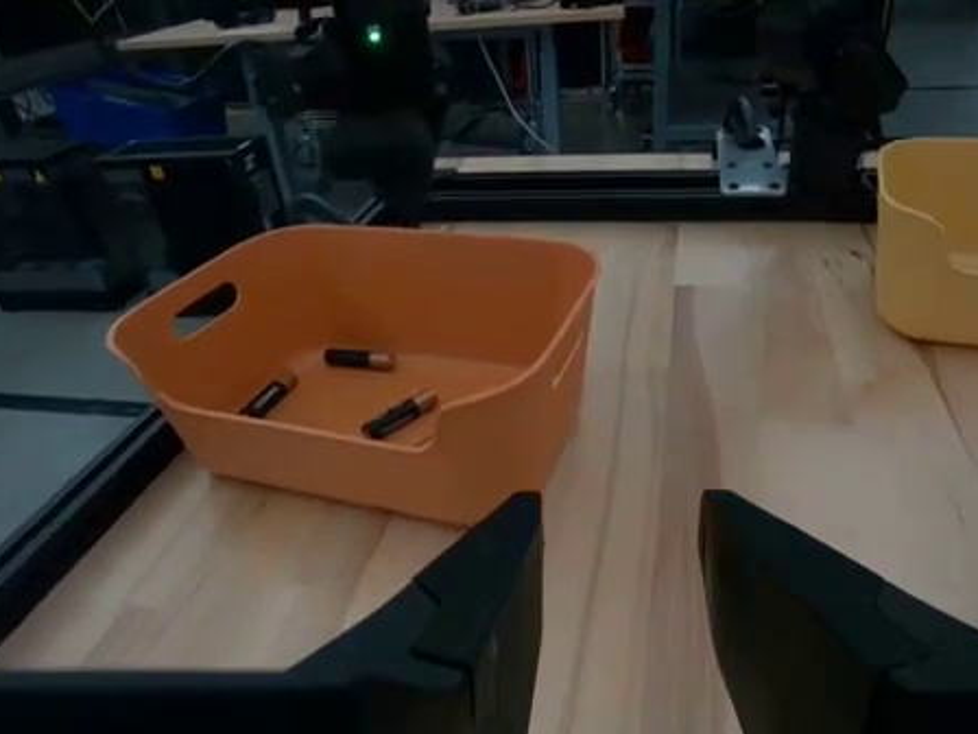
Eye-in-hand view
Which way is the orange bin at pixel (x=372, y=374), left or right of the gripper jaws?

left

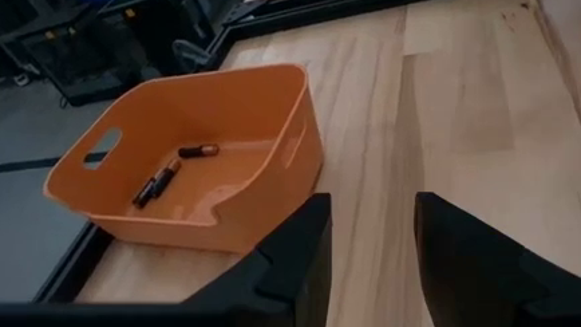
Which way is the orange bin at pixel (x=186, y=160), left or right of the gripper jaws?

left

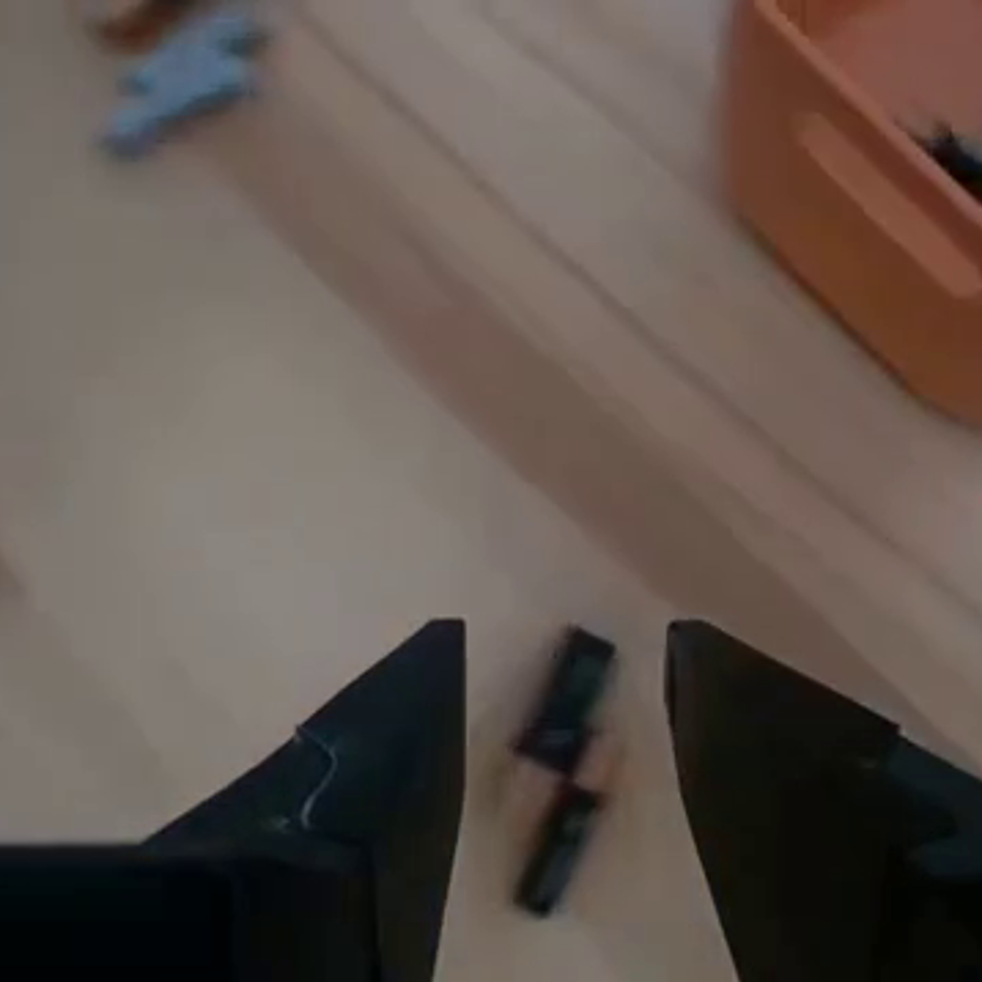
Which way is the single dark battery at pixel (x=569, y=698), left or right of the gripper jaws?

right

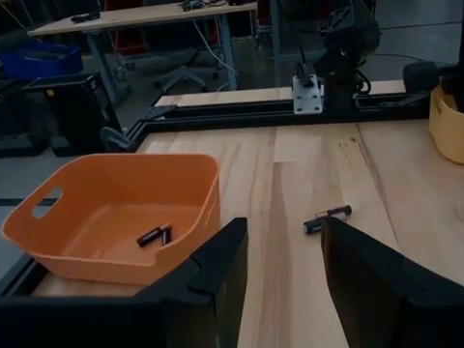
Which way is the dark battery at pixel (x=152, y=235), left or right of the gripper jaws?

left

